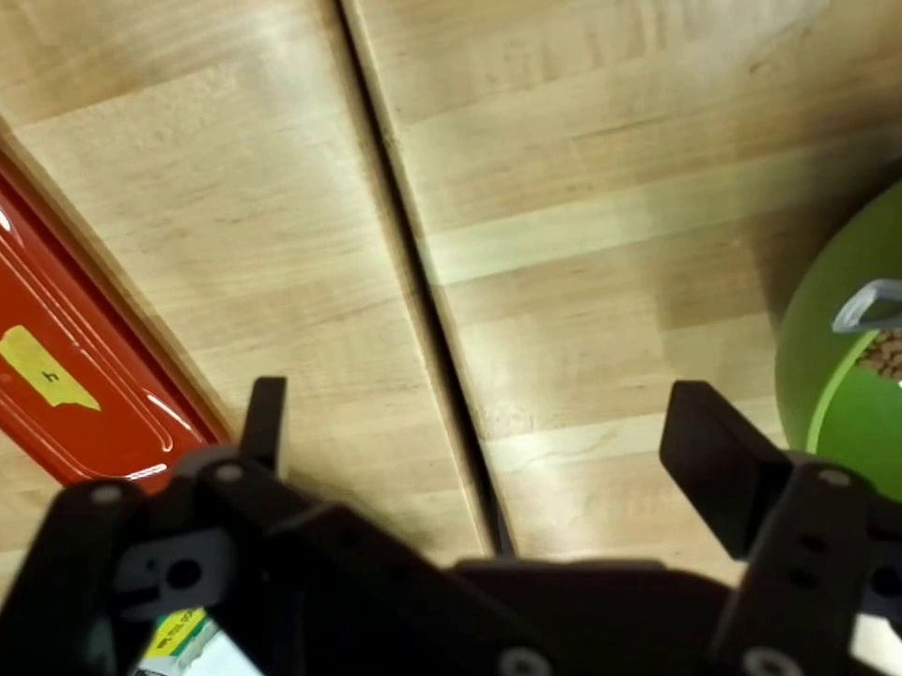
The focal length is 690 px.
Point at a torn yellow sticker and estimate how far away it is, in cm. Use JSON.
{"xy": [20, 348], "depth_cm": 35.5}
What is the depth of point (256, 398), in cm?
14.7
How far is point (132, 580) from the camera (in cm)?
10.9
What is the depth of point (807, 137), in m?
0.27
